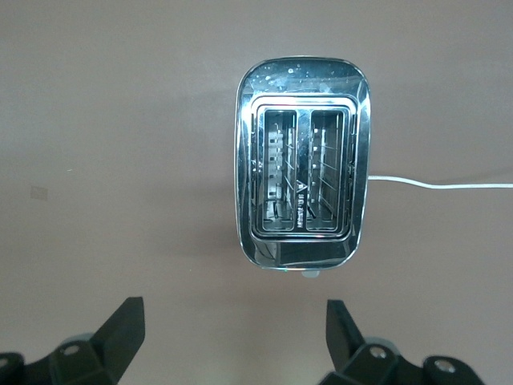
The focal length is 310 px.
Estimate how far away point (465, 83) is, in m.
0.512
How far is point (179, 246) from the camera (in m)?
0.570
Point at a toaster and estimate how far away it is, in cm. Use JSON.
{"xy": [304, 160], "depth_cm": 35.9}
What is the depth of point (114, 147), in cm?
53.6
